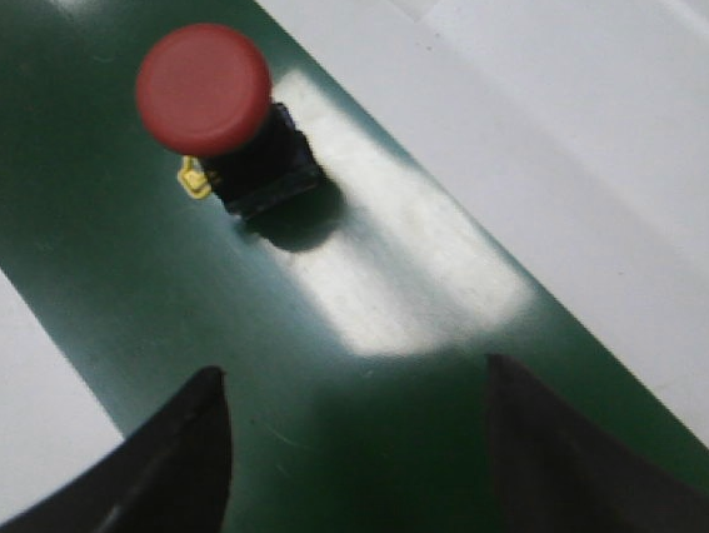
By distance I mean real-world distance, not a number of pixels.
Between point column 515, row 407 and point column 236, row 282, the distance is 148 mm.
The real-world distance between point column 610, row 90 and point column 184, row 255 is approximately 218 mm.
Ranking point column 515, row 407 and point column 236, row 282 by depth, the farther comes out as point column 236, row 282.
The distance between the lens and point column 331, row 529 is 210 mm.
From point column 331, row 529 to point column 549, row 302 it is 107 mm.
